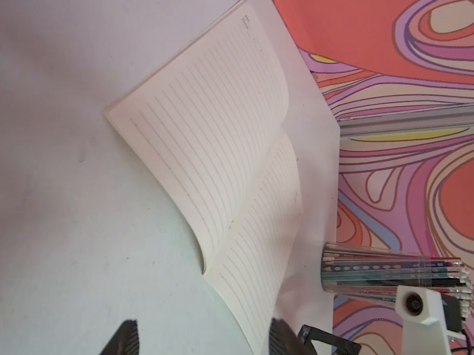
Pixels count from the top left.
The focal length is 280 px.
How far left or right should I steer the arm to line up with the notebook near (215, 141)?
1.1 cm right
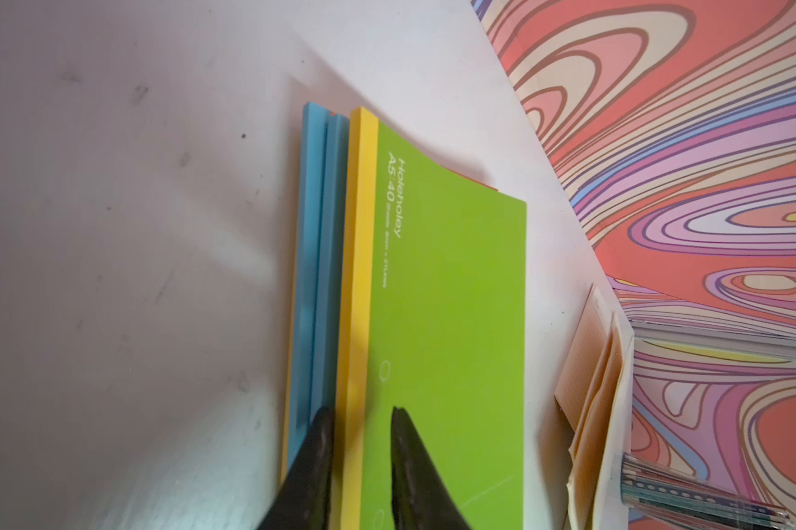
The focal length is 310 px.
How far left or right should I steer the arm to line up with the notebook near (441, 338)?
3.5 cm right
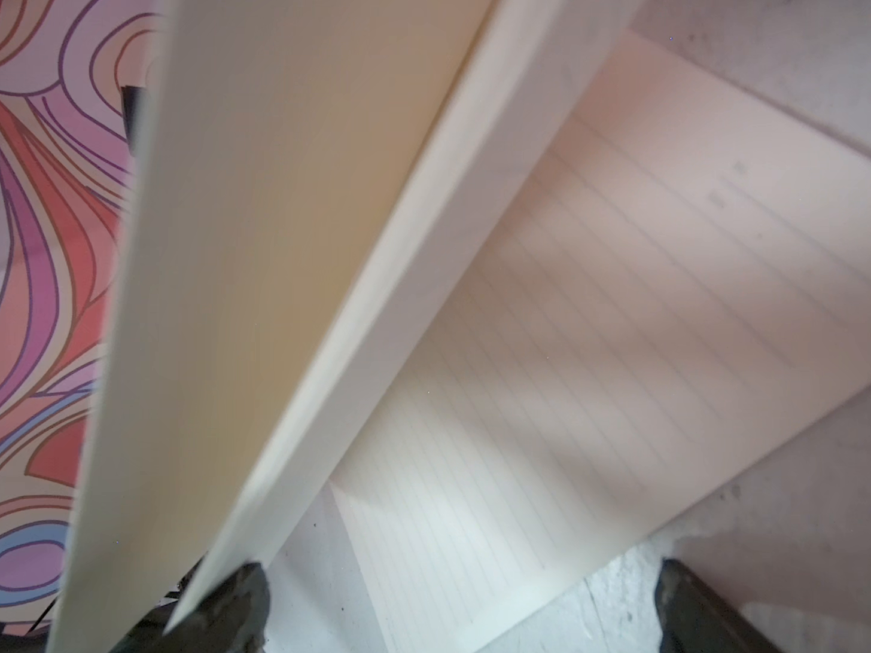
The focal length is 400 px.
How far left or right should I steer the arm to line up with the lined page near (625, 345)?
4.1 cm right
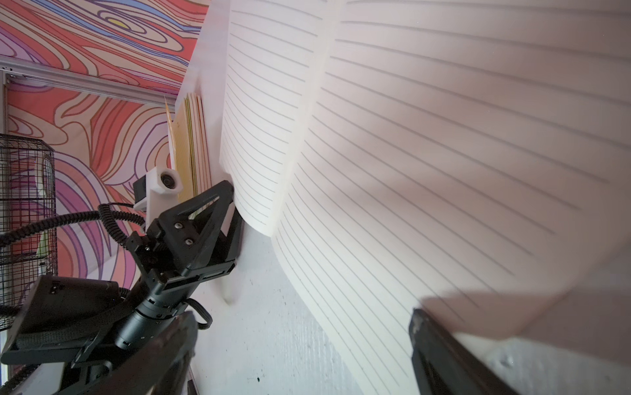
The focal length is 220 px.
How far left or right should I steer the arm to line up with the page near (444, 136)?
5.4 cm right
